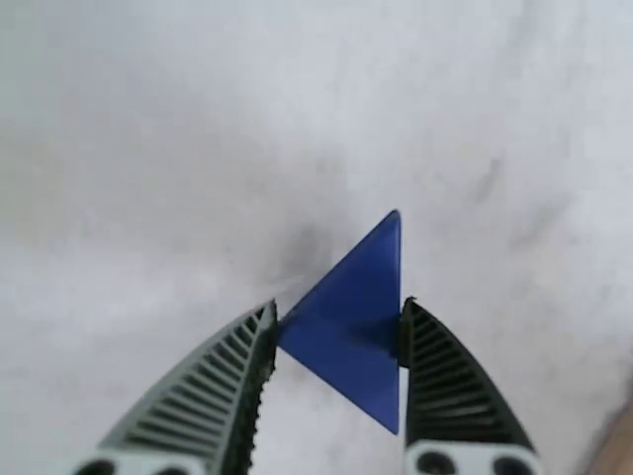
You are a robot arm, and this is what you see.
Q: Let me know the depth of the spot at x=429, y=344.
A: It's roughly 10.5 cm from the lens.
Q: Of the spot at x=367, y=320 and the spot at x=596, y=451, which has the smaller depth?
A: The spot at x=367, y=320.
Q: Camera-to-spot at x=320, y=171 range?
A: 12.5 cm from the camera.
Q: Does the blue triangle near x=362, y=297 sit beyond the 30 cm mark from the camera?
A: No.
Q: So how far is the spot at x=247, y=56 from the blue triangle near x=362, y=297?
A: Roughly 6.8 cm.
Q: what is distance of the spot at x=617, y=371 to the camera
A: The spot at x=617, y=371 sits about 15.3 cm away.
